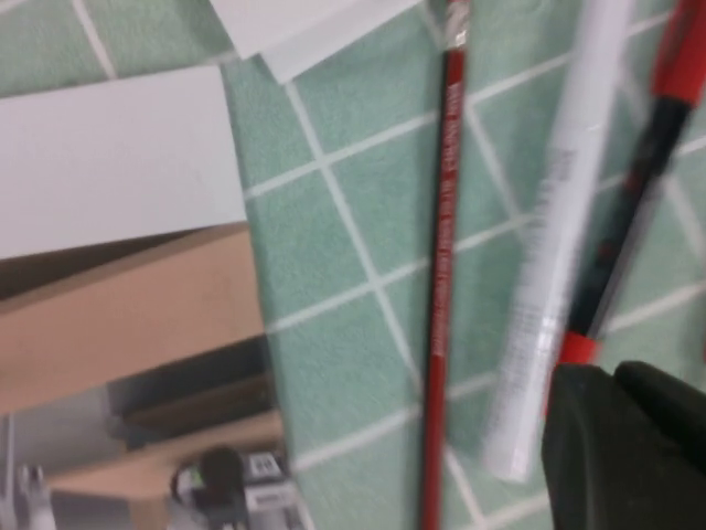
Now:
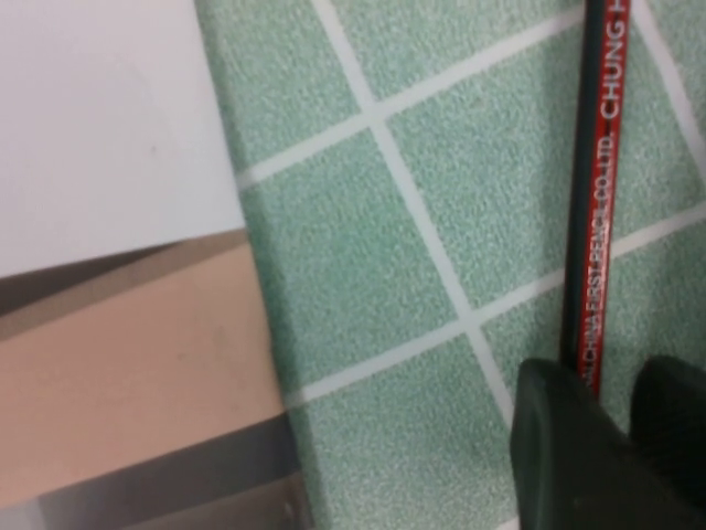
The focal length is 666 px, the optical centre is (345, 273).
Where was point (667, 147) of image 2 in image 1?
[485, 188]
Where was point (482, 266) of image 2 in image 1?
[383, 251]
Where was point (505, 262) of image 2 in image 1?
[397, 250]
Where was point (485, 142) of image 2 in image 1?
[386, 181]
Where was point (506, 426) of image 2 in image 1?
[399, 351]
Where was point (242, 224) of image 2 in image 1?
[245, 218]
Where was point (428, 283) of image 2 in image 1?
[352, 260]
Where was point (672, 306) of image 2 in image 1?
[490, 278]
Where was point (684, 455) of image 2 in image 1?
on the gripper
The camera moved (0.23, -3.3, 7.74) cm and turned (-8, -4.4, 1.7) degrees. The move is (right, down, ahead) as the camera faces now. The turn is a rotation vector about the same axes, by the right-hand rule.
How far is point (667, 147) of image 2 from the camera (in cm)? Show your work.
In image 1: (485, 188)
Lens distortion: small
With the camera's turn undone = (485, 188) rotated by (8, 4.4, -1.7) degrees = (540, 83)
Disparity in x = 540 − 667 = -127 px
Pixels from centre = 540 − 345 = 195 px
Depth = (focal length × move right − pixels from centre × move ahead) / disparity = (666 × 0.23 − 195 × 7.74) / (-127) = (153.18 − 1509.3) / (-127) = -1356.12 / (-127) = 10.7 cm
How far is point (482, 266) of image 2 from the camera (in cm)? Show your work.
In image 1: (383, 251)
Lens distortion: small
With the camera's turn undone = (383, 251) rotated by (8, 4.4, -1.7) degrees = (434, 154)
Disparity in y = 154 − 266 = -112 px
Pixels from centre = 154 − 273 = -119 px
Depth = (focal length × move down − pixels from centre × move ahead) / disparity = (666 × (-3.3) − (-119) × 7.74) / (-112) = (-2197.8 − (-921.06)) / (-112) = -1276.74 / (-112) = 11.4 cm
